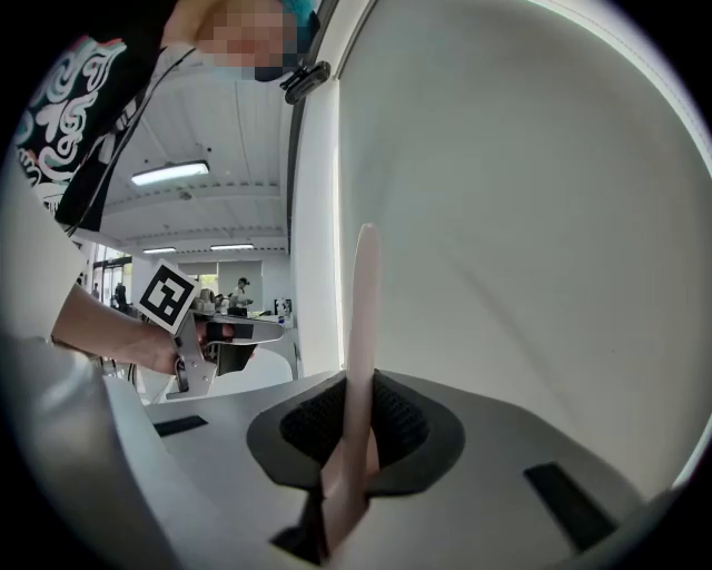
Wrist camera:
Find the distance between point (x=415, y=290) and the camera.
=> approx. 28.4 cm
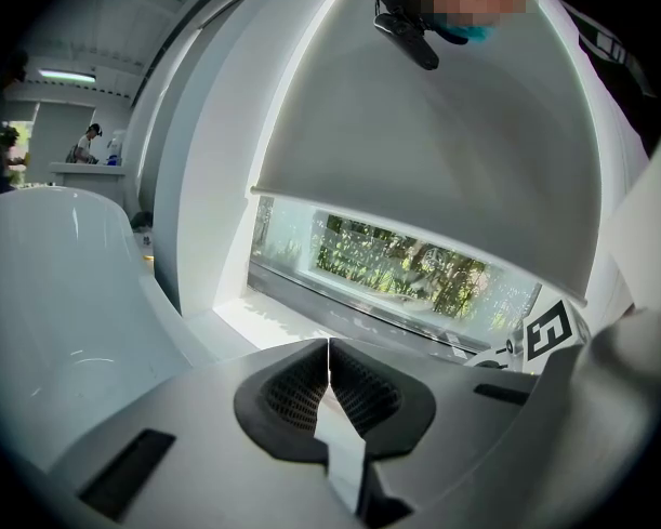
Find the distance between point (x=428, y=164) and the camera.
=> approx. 22.7 cm
